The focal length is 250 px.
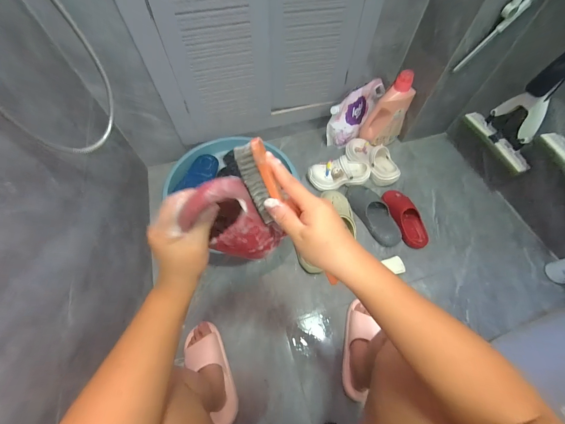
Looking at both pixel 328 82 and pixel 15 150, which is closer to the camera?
pixel 15 150

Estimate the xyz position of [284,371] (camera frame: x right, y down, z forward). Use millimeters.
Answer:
(6, 482, 741)

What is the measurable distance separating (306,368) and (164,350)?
1.983 ft

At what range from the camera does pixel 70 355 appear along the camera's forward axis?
43.8cm

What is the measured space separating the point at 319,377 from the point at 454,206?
2.787 ft

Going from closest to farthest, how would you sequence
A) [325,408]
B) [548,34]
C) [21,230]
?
[21,230], [325,408], [548,34]

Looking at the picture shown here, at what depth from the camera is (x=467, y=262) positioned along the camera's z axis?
2.989ft

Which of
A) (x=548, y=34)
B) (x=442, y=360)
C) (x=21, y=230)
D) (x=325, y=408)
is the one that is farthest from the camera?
(x=548, y=34)

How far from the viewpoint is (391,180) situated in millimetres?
1040

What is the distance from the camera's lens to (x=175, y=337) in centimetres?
28.6

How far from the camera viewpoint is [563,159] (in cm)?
79.6

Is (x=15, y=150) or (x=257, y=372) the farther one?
(x=257, y=372)

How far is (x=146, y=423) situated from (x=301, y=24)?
3.382 feet

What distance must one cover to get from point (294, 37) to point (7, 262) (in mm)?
937

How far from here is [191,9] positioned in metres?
0.680

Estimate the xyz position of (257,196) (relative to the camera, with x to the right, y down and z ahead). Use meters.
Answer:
(-0.028, -0.018, 0.278)

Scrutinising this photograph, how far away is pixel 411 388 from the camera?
13.22 inches

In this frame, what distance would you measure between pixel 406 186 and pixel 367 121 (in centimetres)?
33.3

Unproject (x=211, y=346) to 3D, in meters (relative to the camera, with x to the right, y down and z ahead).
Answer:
(-0.206, 0.394, 0.716)

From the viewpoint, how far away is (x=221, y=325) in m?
0.788

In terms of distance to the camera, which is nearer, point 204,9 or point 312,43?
point 204,9

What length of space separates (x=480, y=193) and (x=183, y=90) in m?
1.250

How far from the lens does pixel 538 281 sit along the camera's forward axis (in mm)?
862
